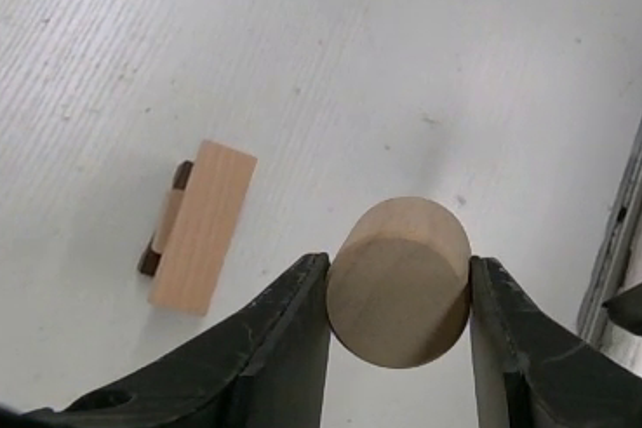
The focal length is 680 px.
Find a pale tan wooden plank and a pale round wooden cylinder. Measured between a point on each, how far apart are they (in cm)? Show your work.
Pale tan wooden plank: at (193, 256), depth: about 29.6 cm
Pale round wooden cylinder: at (397, 282), depth: about 13.4 cm
Difference in the image plane: about 9.5 cm
Depth difference = 29.6 - 13.4 = 16.2 cm
Total distance = sqrt(difference in the image plane^2 + depth difference^2) = sqrt(9.5^2 + 16.2^2) = 18.8 cm
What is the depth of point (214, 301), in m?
0.37
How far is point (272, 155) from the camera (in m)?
0.39
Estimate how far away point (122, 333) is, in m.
0.35
